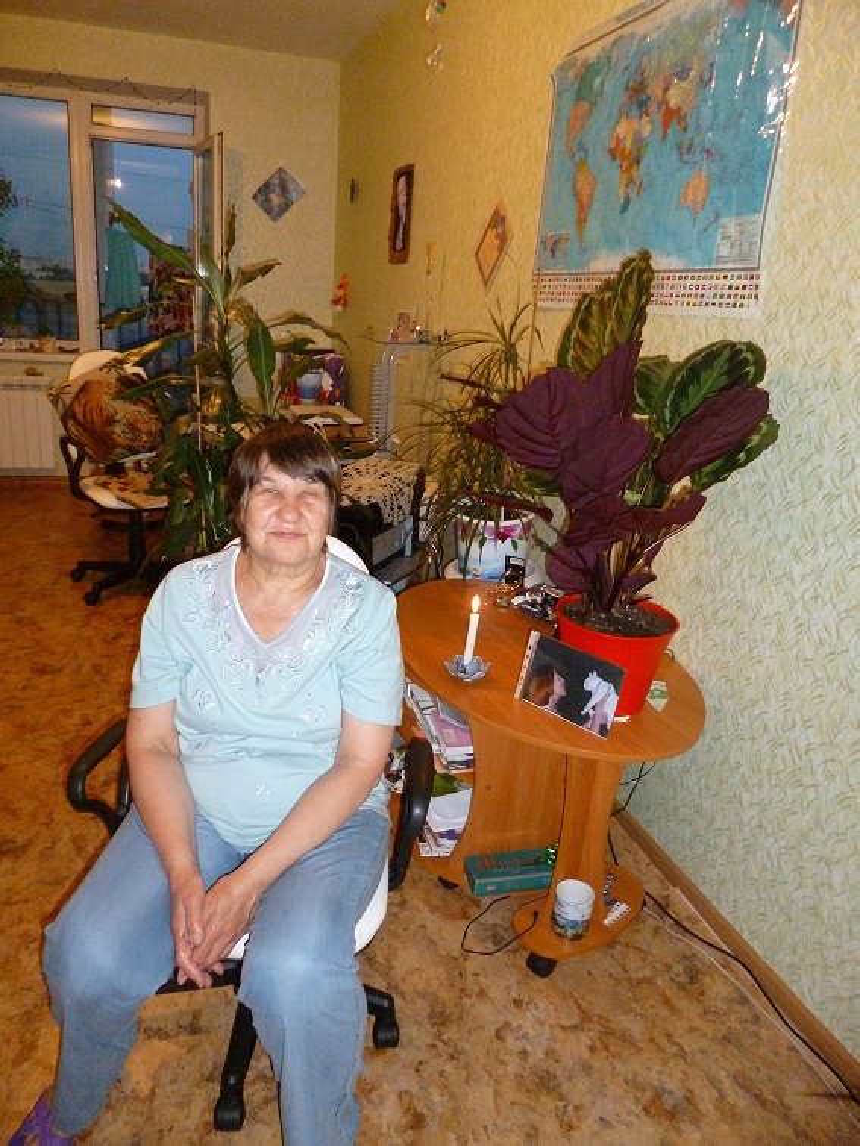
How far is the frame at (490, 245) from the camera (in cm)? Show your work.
Endpoints: (502, 203), (485, 288)
True span: about 31.3 cm
Span in pixels = sqrt((502 - 485)^2 + (288 - 203)^2) = 87 px
Focal length: about 800 px
Depth = focal length * true span / span in pixels = 800 * 31.3 / 87 = 287.8 cm
